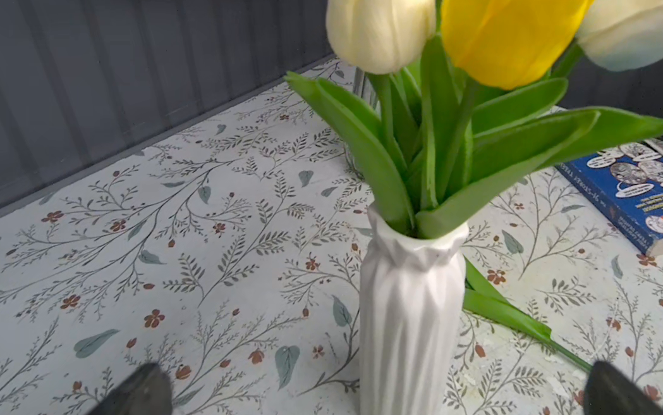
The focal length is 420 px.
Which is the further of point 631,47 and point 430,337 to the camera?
point 430,337

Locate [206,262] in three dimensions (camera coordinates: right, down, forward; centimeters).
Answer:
(-11.9, 4.6, 44.2)

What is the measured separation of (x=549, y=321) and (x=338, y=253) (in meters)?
0.20

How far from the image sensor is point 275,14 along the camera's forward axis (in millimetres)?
691

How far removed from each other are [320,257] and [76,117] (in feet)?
1.16

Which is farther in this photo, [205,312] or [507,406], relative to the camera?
[205,312]

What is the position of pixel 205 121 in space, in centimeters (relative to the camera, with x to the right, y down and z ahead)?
(-17.9, -11.9, 62.5)

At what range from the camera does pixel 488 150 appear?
154 millimetres

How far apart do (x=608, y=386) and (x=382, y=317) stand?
0.15 meters

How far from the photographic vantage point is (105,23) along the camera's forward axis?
0.52 metres

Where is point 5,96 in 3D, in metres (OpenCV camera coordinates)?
(-0.349, -0.116, 0.484)

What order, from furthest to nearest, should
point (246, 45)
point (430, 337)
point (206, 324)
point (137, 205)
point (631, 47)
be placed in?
point (246, 45) → point (137, 205) → point (206, 324) → point (430, 337) → point (631, 47)

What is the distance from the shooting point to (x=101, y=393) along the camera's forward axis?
0.36m

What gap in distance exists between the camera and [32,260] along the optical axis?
453 millimetres

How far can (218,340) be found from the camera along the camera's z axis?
1.256 feet

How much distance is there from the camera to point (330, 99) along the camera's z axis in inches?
6.25

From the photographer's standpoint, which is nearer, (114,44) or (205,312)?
(205,312)

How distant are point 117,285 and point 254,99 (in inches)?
13.41

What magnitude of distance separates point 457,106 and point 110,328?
1.191ft

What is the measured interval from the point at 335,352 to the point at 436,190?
229 millimetres

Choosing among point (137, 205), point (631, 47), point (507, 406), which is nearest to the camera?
point (631, 47)

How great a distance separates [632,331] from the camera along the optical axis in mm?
364

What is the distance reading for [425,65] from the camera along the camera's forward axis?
0.443 feet
